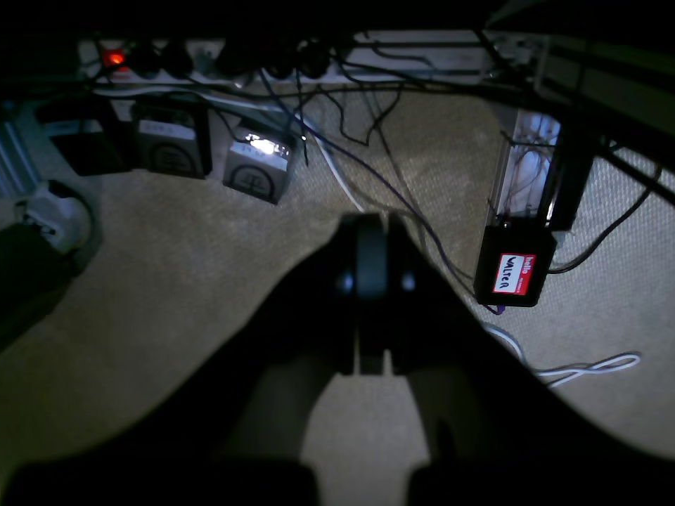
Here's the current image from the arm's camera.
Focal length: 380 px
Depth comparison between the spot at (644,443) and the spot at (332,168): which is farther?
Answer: The spot at (644,443) sits farther back.
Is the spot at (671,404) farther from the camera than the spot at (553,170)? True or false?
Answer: True.
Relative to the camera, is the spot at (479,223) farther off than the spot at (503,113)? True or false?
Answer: True.
